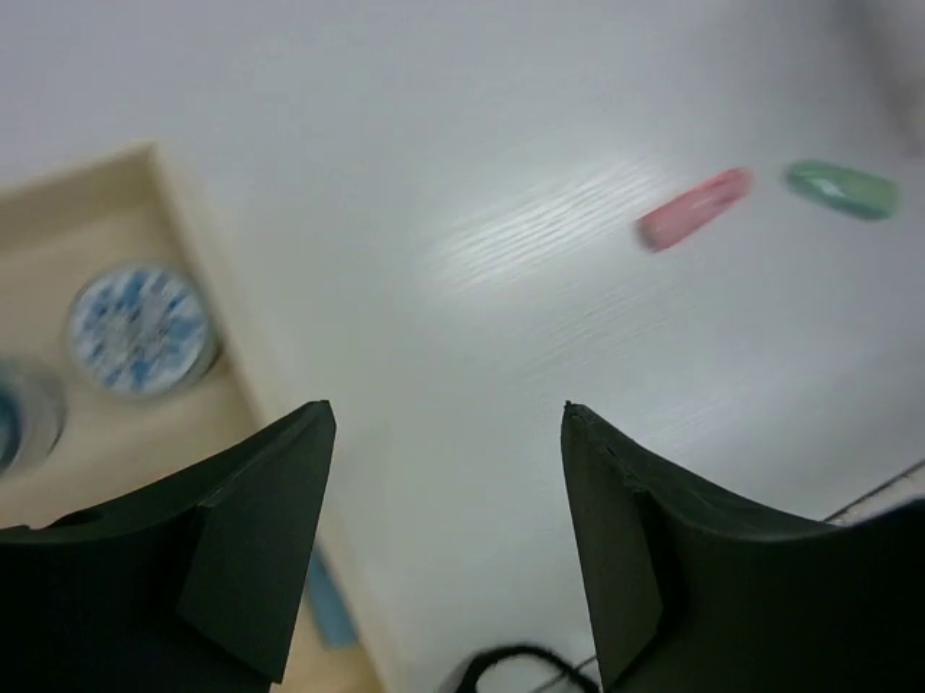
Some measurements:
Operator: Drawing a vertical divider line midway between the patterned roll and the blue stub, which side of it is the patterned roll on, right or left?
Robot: left
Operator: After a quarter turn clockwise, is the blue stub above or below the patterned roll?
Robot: below
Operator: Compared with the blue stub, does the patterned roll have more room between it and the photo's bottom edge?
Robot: yes
